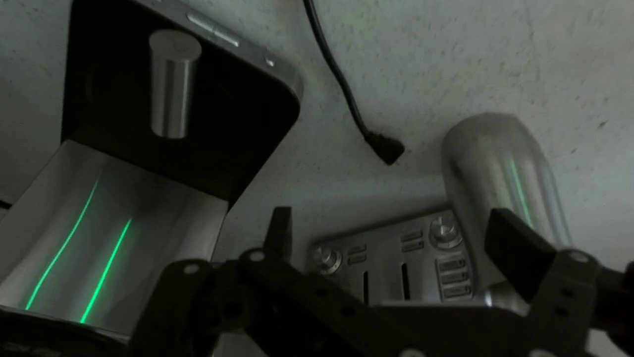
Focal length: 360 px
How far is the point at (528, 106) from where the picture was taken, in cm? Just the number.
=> 32
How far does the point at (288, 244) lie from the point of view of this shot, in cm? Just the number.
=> 14
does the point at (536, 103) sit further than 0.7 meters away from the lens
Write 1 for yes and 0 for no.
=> 0
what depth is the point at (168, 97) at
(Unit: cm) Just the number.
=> 26
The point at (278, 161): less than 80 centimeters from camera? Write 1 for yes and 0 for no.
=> 1
